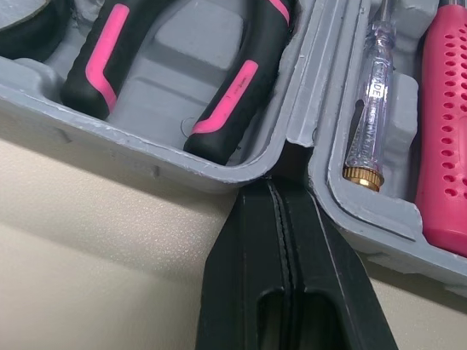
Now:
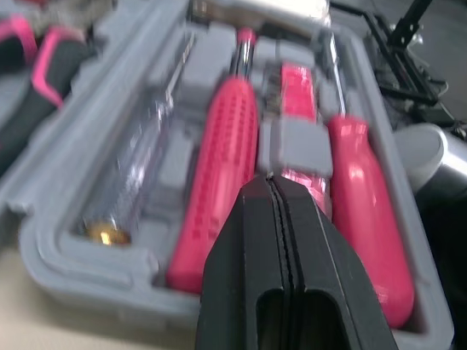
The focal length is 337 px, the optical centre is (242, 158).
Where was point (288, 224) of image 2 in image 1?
on the gripper
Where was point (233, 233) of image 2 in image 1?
on the gripper
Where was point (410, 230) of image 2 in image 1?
out of view
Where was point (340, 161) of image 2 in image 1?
out of view
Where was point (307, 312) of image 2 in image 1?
on the gripper
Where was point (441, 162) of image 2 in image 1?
out of view
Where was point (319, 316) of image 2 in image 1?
on the gripper
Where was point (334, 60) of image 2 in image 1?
out of view
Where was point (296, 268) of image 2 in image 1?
on the gripper
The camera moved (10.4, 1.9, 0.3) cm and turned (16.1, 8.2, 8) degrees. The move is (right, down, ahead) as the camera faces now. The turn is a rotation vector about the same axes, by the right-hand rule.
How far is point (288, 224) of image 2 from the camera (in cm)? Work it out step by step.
Match in image 1: it moves with the camera, so can't triangulate
Estimated depth ~ 6.8 cm
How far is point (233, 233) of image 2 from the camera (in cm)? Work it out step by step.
Match in image 1: it moves with the camera, so can't triangulate
Estimated depth ~ 7.0 cm
